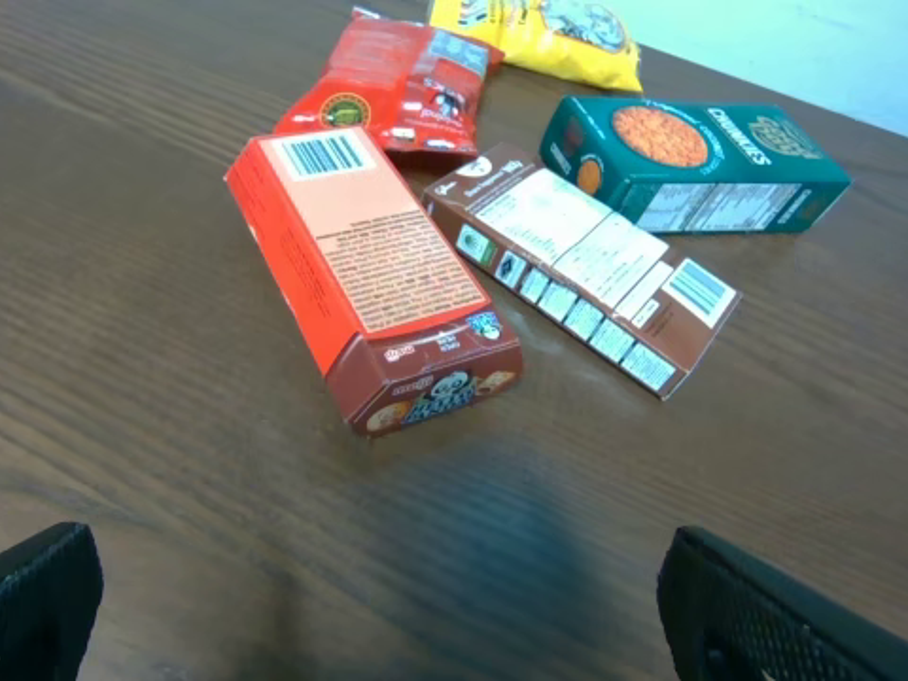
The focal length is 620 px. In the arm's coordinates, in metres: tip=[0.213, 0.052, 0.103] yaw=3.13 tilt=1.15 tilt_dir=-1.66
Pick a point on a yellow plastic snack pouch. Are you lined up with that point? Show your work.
Yellow plastic snack pouch: pixel (557, 36)
Where the gripper would land, going straight down: below the picture
Error right in the picture: about 0.142 m
Error up in the picture: about 0.409 m
Picture right, in the arm's axes = (cos(yaw), sin(yaw)) = (cos(3.13), sin(3.13)) = (-1.000, 0.012)
Picture up, in the arm's axes = (-sin(yaw), cos(yaw)) = (-0.012, -1.000)
Move = error right * picture right + error up * picture up = 0.142 * (-1.000, 0.012) + 0.409 * (-0.012, -1.000) = (-0.147, -0.407) m
Goal = tip + move = (0.213, 0.052) + (-0.147, -0.407) = (0.066, -0.355) m
Length of the move = sqrt((-0.147)^2 + (-0.407)^2) = 0.433 m
Lined up (within 0.02 m)? 0.433 >= 0.02, so no
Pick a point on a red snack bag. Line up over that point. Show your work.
Red snack bag: pixel (401, 78)
Where the gripper would land, going straight down: below the picture
Error right in the picture: about 0.028 m
Error up in the picture: about 0.310 m
Picture right, in the arm's axes = (cos(yaw), sin(yaw)) = (cos(3.13), sin(3.13)) = (-1.000, 0.012)
Picture up, in the arm's axes = (-sin(yaw), cos(yaw)) = (-0.012, -1.000)
Move = error right * picture right + error up * picture up = 0.028 * (-1.000, 0.012) + 0.310 * (-0.012, -1.000) = (-0.032, -0.310) m
Goal = tip + move = (0.213, 0.052) + (-0.032, -0.310) = (0.181, -0.258) m
Length of the move = sqrt((-0.032)^2 + (-0.310)^2) = 0.312 m
Lined up before moving (within 0.02 m)? 0.312 >= 0.02, so no
